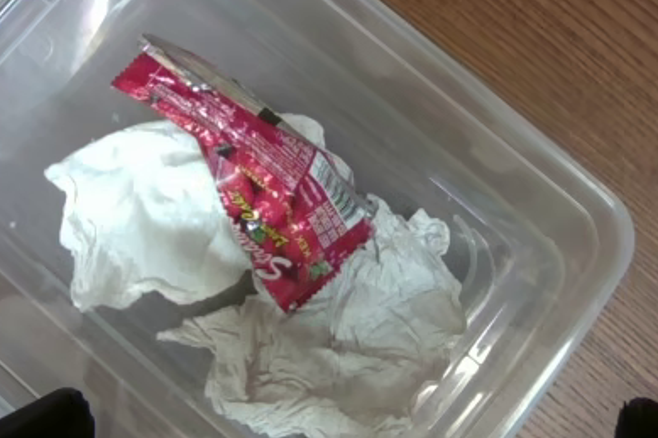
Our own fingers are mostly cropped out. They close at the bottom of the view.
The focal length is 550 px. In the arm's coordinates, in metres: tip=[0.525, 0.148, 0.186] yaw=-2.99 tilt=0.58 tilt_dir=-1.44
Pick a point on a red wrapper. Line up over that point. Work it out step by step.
Red wrapper: at (295, 208)
Where the gripper would land: (347, 341)
Gap right in the image ≈ -0.024 m
Gap up in the image ≈ 0.061 m
Image right, in the arm's axes = (cos(yaw), sin(yaw)) = (cos(-2.99), sin(-2.99)) = (-0.989, -0.151)
Image up, in the arm's axes = (-sin(yaw), cos(yaw)) = (0.151, -0.989)
Move = gap right × image right + gap up × image up = -0.024 × (-0.989, -0.151) + 0.061 × (0.151, -0.989) = (0.033, -0.057) m
Target = tip + move = (0.525, 0.148) + (0.033, -0.057) = (0.558, 0.091) m
Length of the move = √(0.033² + (-0.057)²) = 0.066 m
Lined up already (within 0.02 m)? 0.066 ≥ 0.02, so no
